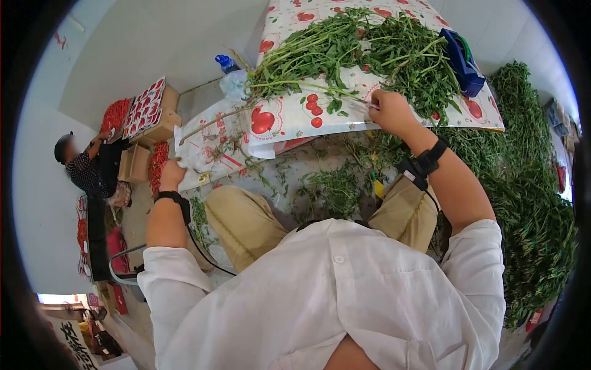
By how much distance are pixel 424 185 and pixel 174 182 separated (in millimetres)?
547

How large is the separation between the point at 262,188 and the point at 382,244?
0.763m

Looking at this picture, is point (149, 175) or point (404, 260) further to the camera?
point (149, 175)

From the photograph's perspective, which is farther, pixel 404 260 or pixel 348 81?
pixel 348 81

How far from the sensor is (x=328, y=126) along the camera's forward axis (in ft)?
1.300

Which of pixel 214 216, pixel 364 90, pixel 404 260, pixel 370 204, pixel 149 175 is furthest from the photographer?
pixel 149 175

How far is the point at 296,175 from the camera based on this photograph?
3.020 ft

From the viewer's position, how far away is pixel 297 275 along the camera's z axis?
0.211 m

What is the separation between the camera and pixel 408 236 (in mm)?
375

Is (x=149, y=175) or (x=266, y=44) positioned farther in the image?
(x=149, y=175)

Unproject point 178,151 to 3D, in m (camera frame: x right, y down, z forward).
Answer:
(-0.823, -0.224, 1.076)

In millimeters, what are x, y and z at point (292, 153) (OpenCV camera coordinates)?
(-36, -155, 939)

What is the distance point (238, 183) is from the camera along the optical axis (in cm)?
98.4

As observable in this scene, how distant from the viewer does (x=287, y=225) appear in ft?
2.713

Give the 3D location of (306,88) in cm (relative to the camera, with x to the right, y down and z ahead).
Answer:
(1.8, -23.6, 42.3)

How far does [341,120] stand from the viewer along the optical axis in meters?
0.392

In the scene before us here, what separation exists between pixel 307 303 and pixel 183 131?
1336mm

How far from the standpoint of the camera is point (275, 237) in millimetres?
470

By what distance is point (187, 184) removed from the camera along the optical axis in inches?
39.53

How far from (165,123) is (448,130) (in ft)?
5.508

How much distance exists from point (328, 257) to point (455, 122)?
1.476ft

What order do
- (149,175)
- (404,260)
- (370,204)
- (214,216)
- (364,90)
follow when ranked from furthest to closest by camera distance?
(149,175)
(370,204)
(214,216)
(364,90)
(404,260)

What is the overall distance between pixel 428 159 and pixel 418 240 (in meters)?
0.213
